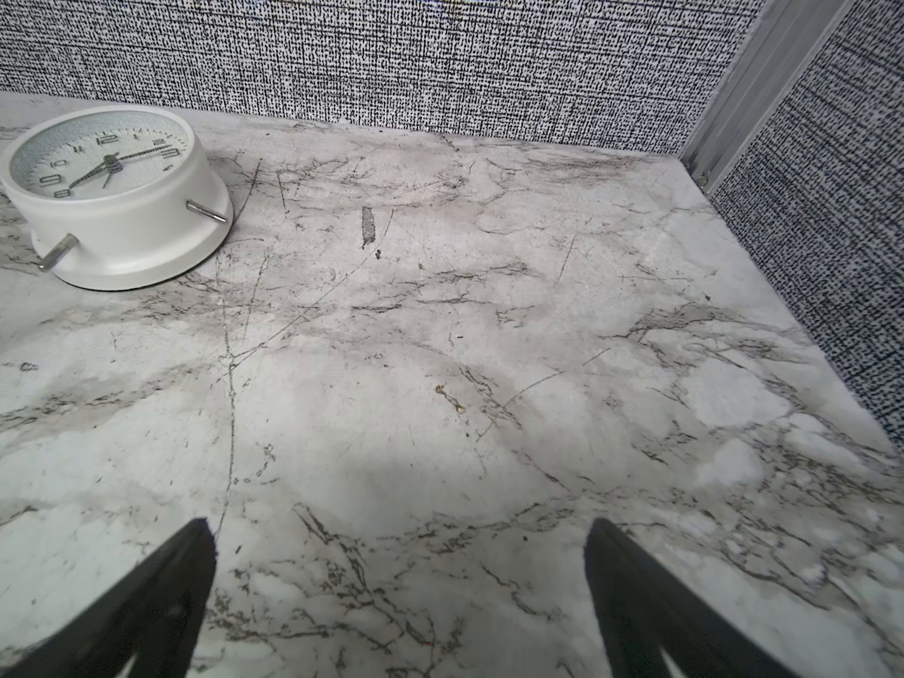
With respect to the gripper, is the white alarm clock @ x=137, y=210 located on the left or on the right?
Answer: left
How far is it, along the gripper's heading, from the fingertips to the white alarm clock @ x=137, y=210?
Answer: 5.8 in
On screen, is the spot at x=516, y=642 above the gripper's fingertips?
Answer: no
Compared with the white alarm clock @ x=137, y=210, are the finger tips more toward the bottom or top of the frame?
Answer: bottom
